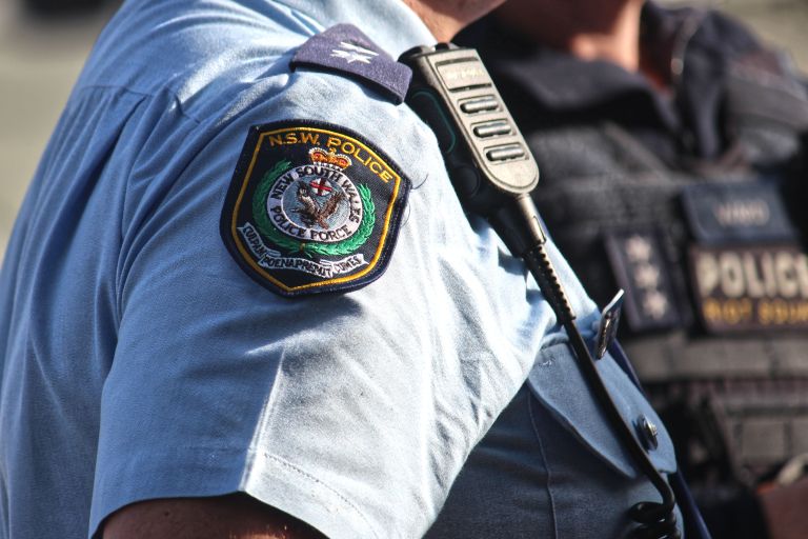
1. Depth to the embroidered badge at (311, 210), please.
about 767 millimetres
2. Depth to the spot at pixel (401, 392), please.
about 755 millimetres
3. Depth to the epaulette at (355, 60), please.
about 829 millimetres
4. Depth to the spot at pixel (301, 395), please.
about 737 millimetres
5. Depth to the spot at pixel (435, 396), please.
about 780 millimetres
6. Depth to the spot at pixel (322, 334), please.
about 745 millimetres
